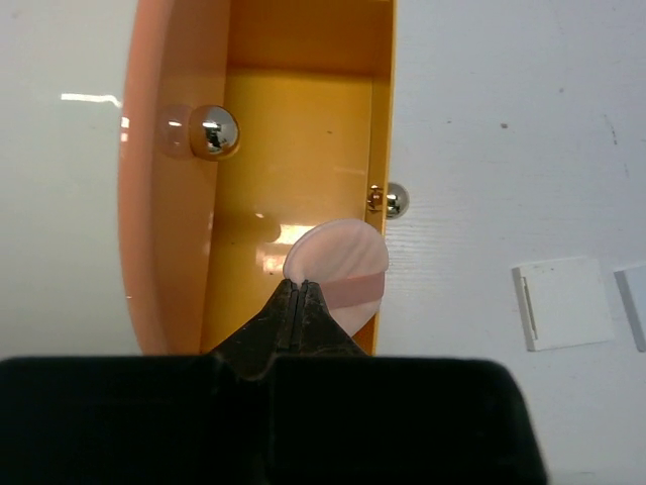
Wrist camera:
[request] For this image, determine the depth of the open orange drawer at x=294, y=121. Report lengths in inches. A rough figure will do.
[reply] About 11in
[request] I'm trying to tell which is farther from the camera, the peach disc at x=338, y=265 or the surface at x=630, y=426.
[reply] The surface at x=630, y=426
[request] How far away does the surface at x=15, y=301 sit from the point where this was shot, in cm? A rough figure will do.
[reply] About 13cm
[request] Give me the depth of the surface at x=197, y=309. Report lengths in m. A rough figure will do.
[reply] About 0.18m
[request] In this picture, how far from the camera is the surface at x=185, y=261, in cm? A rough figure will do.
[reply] About 16cm
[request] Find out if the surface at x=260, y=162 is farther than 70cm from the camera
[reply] No
